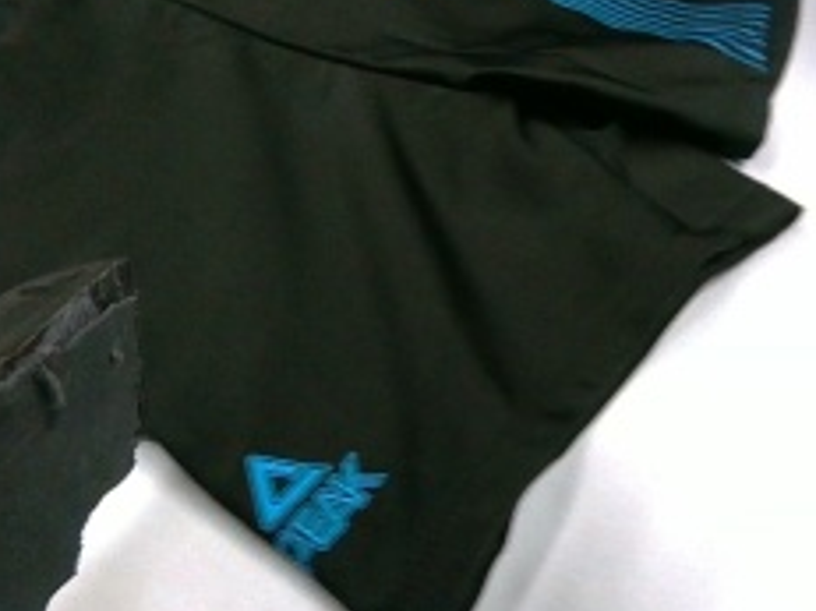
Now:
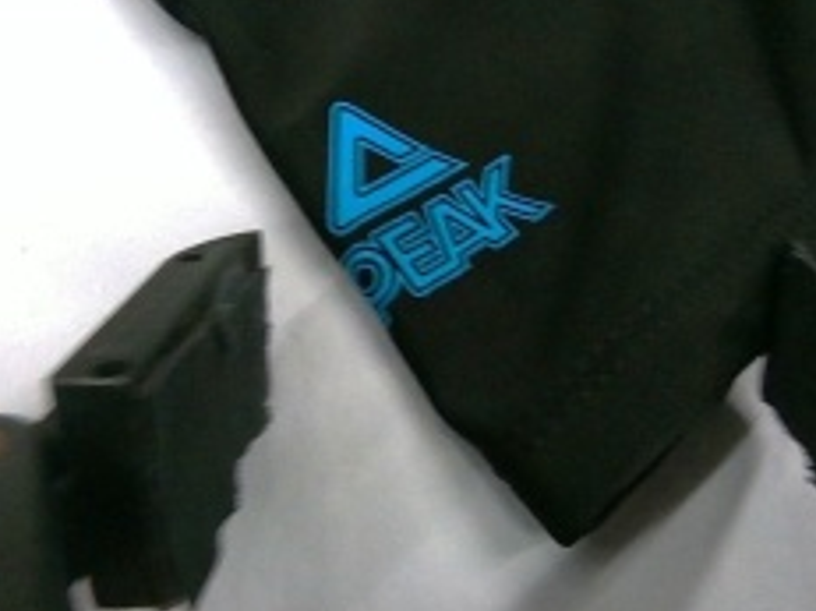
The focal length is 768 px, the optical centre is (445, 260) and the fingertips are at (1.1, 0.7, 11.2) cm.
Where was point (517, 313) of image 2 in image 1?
[378, 542]
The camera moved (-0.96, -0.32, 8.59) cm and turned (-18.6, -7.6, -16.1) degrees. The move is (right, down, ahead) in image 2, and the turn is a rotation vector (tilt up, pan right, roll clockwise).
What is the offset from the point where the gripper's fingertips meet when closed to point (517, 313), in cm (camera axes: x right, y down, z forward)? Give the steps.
Match in image 1: (378, 542)
Lens distortion: small
With the camera's turn undone = (378, 542) rotated by (18.6, 7.6, 16.1) degrees = (444, 269)
Parallax in x = 444 - 517 = -73 px
Pixels from centre = 444 - 445 = -1 px
Depth = (focal length * move right - pixels from centre * move ahead) / parallax = (768 * (-0.96) - (-1) * 8.59) / (-73) = (-737.28 - (-8.59)) / (-73) = -728.69 / (-73) = 10.0 cm
Right of the camera = (x - centre x) * depth / focal length = (517 - 445) * 10.0 / 768 = 0.9 cm
Down from the camera = (y - centre y) * depth / focal length = (313 - 260) * 10.0 / 768 = 0.7 cm
From the fingertips = (right, down, depth) - fingertips = (0.9, 0.7, 10.0) - (1.1, 0.7, 11.2) = (-0.2, 0.0, -1.2) cm
Would closing now pinch that exact spot? yes
